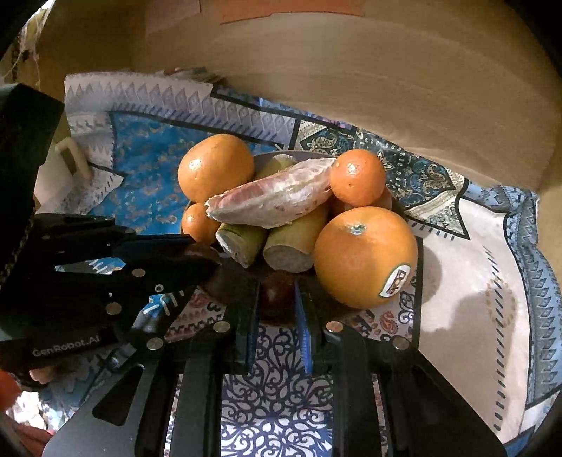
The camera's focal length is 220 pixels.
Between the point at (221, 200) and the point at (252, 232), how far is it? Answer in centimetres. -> Close to 3.0 cm.
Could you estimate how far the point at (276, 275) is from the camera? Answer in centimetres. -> That's 12.1 cm.
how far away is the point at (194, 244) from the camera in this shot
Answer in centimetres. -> The point at (194, 244) sits about 14.2 cm away.
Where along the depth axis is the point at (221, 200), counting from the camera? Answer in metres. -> 0.142 m or so.
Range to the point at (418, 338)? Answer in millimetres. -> I'd estimate 115 mm.
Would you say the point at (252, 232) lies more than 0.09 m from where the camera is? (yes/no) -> yes
